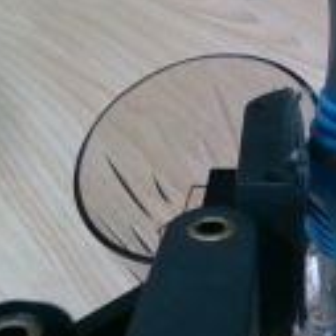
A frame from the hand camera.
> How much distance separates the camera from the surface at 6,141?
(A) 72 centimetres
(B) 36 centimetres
(B) 36 centimetres
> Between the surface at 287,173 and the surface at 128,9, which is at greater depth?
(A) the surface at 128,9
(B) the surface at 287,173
(A) the surface at 128,9
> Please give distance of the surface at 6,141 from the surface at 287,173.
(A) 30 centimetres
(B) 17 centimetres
(A) 30 centimetres
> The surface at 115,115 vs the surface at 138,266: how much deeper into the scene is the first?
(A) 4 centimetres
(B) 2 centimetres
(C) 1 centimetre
(A) 4 centimetres
